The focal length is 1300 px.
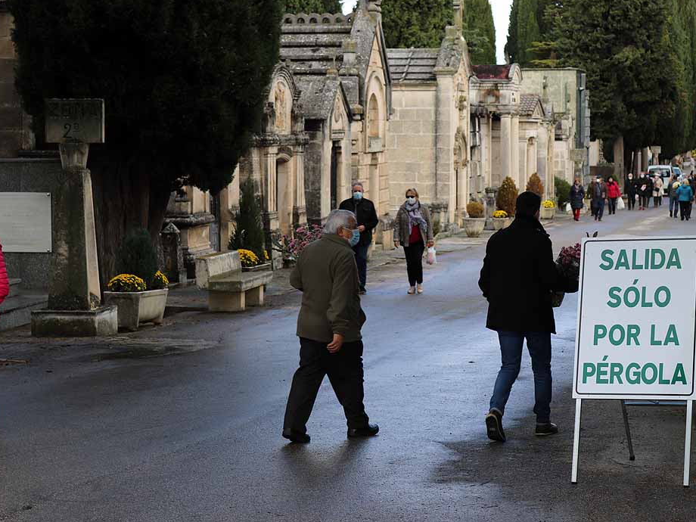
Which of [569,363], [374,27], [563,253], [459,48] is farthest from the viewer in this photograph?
[459,48]

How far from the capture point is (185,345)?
15.3 m

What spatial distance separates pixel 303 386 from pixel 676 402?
270 centimetres

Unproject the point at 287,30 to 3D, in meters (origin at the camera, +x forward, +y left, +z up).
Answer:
(34.27, 1.59, 6.08)

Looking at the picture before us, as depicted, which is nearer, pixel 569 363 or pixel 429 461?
pixel 429 461

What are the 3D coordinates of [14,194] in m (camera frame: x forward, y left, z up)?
(18.14, 4.64, 0.92)

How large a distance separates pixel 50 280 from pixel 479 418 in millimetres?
7951

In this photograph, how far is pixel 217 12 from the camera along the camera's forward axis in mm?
18657

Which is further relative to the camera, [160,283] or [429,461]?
[160,283]

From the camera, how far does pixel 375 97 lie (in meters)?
35.3

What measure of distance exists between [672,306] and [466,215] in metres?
35.1

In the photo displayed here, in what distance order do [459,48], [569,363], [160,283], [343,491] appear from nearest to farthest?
[343,491], [569,363], [160,283], [459,48]

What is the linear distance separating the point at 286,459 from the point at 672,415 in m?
3.44

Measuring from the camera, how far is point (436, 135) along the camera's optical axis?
4108cm

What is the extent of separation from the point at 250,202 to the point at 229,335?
7.14 metres

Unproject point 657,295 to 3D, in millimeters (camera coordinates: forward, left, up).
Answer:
(8511, -2033, -226)

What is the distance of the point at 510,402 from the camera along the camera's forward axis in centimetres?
1137

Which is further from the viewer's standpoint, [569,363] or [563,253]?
[569,363]

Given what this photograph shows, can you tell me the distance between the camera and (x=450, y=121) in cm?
4083

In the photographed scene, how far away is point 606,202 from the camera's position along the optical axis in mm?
61802

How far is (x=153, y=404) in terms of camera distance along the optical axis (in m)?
11.3

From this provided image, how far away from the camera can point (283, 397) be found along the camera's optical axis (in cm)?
1156

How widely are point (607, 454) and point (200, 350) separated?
669cm
